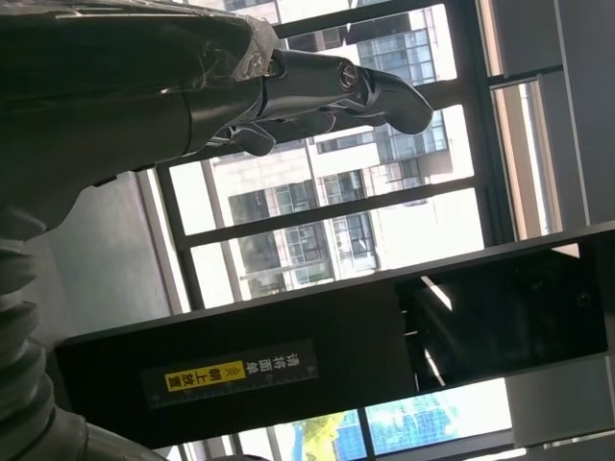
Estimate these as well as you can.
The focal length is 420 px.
1. please estimate depth for the spot at (571, 350)
Looks like 0.44 m.
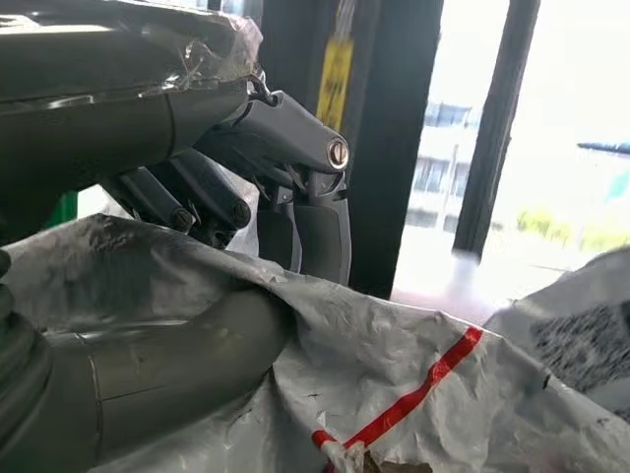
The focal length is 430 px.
2. please estimate depth for the spot at (383, 101)
Looks like 0.33 m.
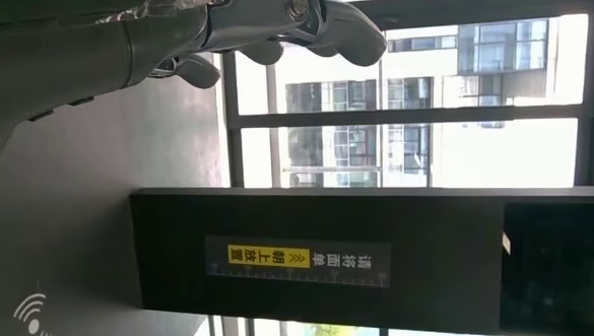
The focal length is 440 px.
3. please estimate depth for the spot at (346, 280)
Looks like 0.44 m.
